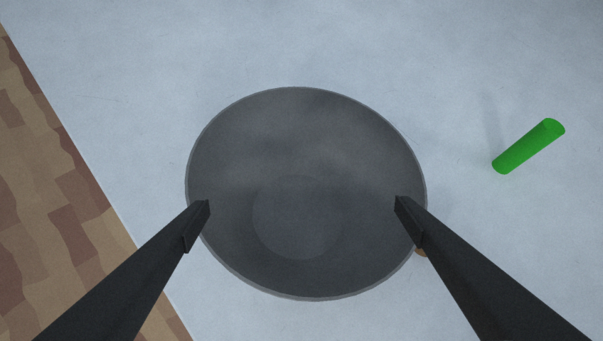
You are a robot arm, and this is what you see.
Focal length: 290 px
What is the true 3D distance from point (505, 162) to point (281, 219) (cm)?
Around 22.6 centimetres.
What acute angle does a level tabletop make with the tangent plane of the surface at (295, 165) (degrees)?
Around 46 deg.
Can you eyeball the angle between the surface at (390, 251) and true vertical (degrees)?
Around 22 deg.
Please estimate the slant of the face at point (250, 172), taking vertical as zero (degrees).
Around 39 deg.
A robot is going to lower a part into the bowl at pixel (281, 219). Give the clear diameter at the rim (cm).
Around 14.8 centimetres.
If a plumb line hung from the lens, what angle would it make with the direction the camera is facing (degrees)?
Around 32 deg.
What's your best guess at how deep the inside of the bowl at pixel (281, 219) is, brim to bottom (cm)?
Around 6.7 centimetres.
